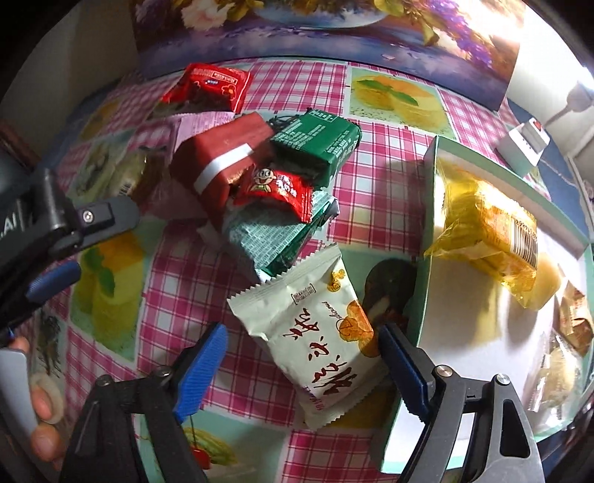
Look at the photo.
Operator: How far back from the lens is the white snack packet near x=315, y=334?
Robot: Somewhere near 10.5 cm.
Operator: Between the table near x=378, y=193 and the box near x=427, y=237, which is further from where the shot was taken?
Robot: The farther one is the table.
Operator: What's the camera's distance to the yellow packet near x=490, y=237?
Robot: I'd estimate 8.5 cm.
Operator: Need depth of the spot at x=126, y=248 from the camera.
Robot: Roughly 15.1 cm from the viewpoint.
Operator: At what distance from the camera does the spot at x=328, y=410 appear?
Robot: Depth: 10.3 cm.
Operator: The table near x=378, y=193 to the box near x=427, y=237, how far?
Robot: About 5.1 cm.
